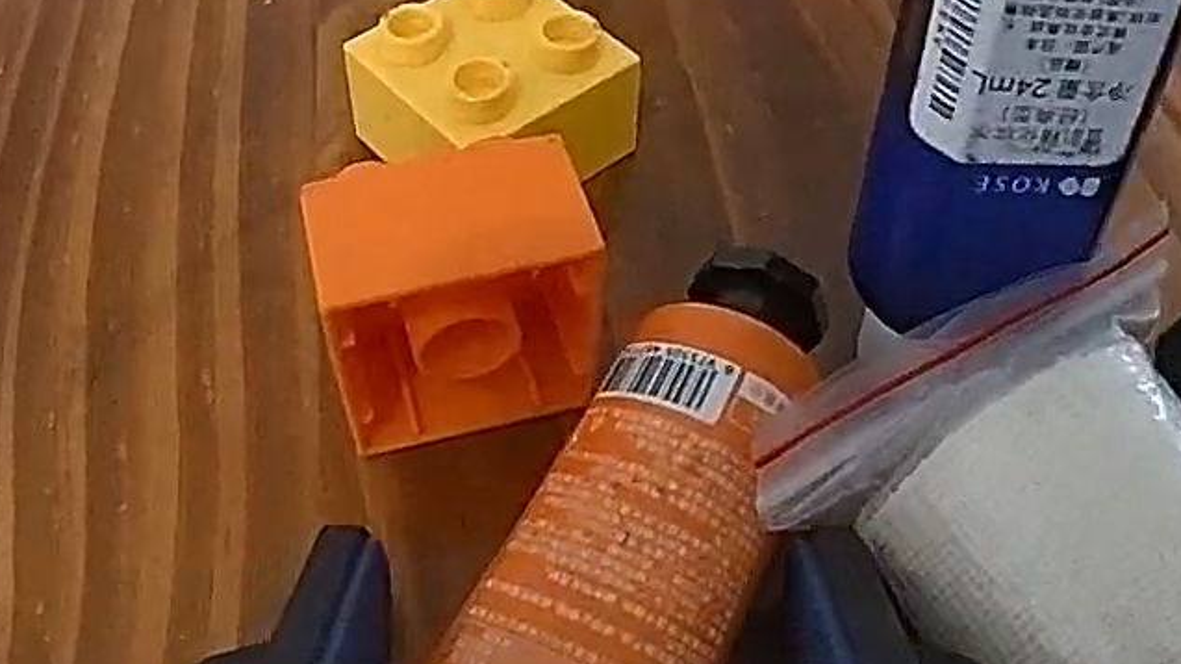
[request] If the orange brick @ x=457, y=269 tows the bagged white bandage roll @ x=1074, y=536 behind it, which way is the pair heading in the image, right or left?
[reply] left
[request] After rotating the image 180 degrees, would the orange brick @ x=457, y=269 be shown higher than the bagged white bandage roll @ x=1074, y=536?
[reply] no
[request] If every pixel's x were replaced by width minus x, which side would the bagged white bandage roll @ x=1074, y=536 land on, right or left?
[reply] left
